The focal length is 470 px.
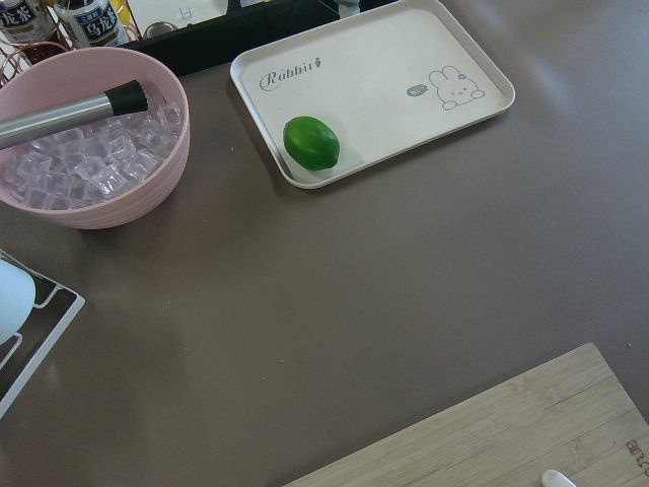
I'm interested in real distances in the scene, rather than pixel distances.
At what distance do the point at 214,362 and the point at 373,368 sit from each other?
14.8 cm

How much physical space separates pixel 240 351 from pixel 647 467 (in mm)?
363

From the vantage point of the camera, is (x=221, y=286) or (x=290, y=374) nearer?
(x=290, y=374)

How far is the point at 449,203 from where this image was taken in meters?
0.517

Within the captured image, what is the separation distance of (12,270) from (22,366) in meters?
0.119

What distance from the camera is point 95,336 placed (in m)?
0.452

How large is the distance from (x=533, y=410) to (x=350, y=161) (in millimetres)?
311

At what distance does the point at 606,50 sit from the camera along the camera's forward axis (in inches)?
24.38

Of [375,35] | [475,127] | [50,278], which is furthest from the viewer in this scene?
[375,35]

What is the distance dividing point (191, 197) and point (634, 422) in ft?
1.569

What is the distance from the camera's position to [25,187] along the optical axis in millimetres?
442

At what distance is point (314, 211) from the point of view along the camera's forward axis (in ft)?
1.682

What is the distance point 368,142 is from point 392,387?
10.91 inches

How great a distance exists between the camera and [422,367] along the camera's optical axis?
0.438 meters

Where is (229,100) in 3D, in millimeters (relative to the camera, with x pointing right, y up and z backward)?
(-118, 180, -583)

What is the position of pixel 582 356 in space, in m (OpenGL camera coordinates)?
(0.235, -0.101, -0.430)

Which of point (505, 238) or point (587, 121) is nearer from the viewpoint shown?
point (505, 238)

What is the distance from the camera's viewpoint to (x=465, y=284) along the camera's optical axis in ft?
1.557

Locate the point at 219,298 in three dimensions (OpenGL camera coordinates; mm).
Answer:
(-105, -52, -468)

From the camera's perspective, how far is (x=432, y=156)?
54.4cm

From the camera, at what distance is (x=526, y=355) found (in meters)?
0.443

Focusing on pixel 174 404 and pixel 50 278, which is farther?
pixel 50 278

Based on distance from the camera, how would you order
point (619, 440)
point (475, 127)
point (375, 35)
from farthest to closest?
point (375, 35)
point (475, 127)
point (619, 440)
